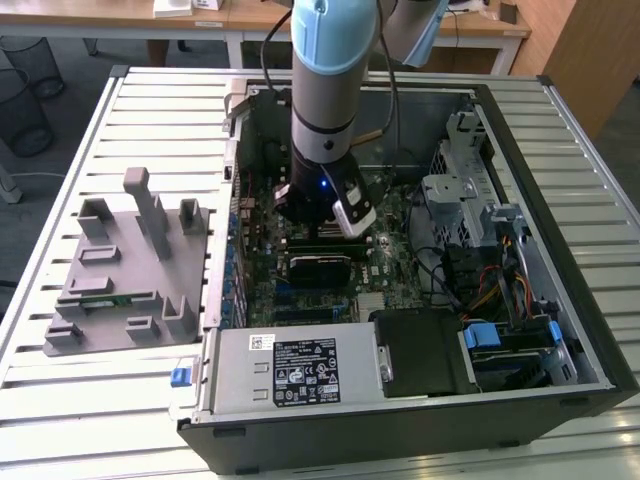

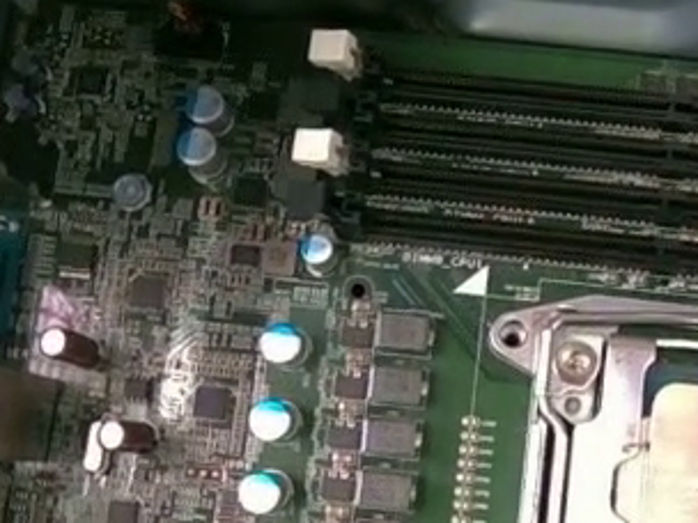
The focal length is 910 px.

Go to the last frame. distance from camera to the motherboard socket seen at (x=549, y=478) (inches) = 6.7
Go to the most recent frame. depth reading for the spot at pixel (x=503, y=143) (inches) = 7.5
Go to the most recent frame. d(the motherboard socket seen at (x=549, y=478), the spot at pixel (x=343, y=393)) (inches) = 1.8
